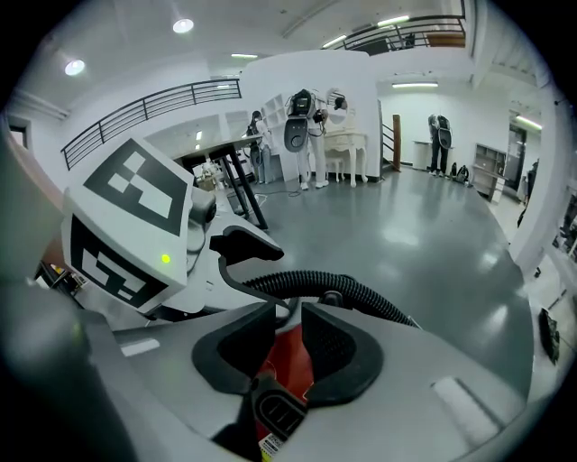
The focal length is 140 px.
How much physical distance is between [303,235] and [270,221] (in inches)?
18.21

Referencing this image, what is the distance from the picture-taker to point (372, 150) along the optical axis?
5.821ft

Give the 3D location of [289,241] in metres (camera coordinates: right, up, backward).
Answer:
(0.015, -0.054, -1.083)

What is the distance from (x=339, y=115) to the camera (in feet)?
6.006

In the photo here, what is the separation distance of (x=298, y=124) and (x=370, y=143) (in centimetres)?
118.3

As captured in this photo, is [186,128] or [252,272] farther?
[186,128]

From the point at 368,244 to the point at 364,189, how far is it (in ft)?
4.329

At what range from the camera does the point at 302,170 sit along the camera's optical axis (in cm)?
209.4

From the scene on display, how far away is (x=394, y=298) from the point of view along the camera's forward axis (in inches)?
20.39

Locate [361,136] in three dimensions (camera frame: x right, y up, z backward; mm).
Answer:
(1095, 1467, -1638)

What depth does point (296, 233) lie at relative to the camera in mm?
1163

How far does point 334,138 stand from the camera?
1746 millimetres

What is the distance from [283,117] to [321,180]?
76.12 inches

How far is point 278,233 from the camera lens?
1.218 metres

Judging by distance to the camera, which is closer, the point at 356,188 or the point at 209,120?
the point at 356,188

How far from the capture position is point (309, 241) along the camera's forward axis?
40.82 inches

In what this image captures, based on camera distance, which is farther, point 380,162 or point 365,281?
point 380,162

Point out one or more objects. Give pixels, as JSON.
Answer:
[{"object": "hose", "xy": [361, 293]}]
